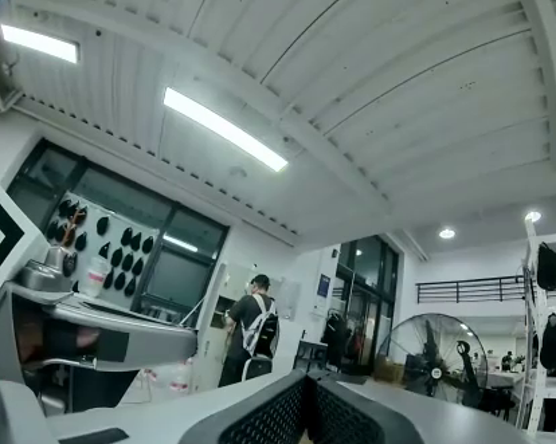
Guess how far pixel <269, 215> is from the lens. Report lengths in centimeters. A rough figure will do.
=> 349
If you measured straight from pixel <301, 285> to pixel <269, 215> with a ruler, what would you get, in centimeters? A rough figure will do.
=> 138
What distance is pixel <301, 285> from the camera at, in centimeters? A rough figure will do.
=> 355
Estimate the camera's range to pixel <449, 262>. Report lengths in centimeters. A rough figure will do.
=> 548
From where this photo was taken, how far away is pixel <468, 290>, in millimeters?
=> 4543
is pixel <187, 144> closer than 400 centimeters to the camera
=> Yes.
